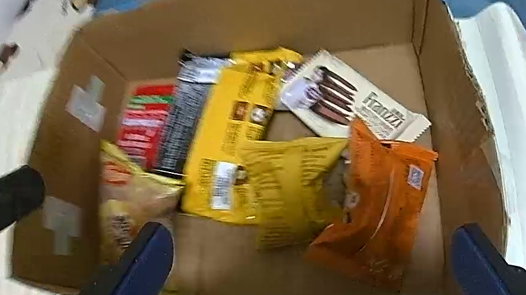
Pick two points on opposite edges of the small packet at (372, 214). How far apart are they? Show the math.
Real size ~ 10.4 cm
Opposite edges: (350, 277), (398, 141)
Size in the image = sqrt((398 - 350)**2 + (277 - 141)**2) = 144 px
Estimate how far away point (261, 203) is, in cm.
26.8
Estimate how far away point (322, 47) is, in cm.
35.4
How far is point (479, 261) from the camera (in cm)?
8.8
